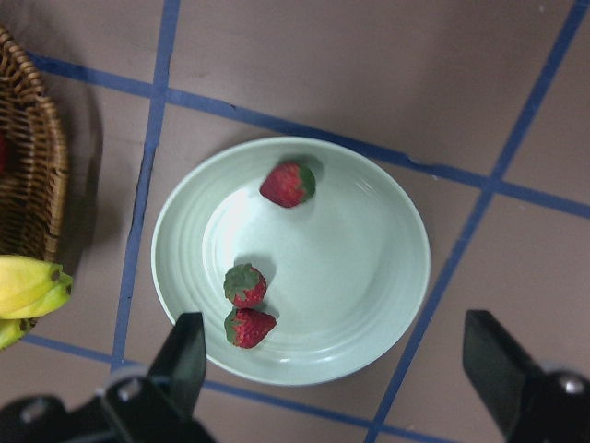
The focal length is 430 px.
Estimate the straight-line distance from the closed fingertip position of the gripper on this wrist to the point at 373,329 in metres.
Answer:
0.184

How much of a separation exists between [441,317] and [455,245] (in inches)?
2.48

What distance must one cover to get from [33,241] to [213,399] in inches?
7.89

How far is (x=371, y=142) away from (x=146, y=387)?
0.230m

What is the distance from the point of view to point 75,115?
296 millimetres

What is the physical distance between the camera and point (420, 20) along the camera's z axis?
265 mm

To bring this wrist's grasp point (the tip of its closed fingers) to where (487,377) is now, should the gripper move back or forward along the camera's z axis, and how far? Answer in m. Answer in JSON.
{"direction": "back", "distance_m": 0.033}

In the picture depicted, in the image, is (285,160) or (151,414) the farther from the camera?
(285,160)

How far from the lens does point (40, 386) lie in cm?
39.0

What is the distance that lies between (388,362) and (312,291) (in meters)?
0.097

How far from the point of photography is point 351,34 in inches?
10.62

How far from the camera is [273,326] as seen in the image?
0.337 metres

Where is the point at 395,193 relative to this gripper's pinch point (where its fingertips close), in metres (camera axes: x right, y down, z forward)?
(0.050, -0.056, 0.126)

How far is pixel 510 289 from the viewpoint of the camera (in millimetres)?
332

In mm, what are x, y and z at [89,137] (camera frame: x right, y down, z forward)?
(-149, -58, 302)

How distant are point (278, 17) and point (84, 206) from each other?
0.642 ft

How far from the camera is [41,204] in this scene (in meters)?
0.302

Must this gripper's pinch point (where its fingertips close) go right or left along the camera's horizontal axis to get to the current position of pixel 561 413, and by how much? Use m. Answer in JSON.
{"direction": "right", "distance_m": 0.043}

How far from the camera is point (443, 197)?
30.7 cm

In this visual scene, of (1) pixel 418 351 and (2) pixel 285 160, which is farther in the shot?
(1) pixel 418 351

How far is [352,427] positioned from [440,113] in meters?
0.284

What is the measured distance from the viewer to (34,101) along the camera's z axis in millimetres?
267

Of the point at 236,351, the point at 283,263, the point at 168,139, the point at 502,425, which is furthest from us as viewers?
the point at 236,351

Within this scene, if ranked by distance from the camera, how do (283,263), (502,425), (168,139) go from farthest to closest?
(283,263) → (168,139) → (502,425)

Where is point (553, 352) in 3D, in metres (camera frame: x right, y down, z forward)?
(0.206, 0.108, 0.352)

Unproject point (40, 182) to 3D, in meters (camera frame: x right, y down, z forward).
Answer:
(-0.183, -0.026, 0.300)
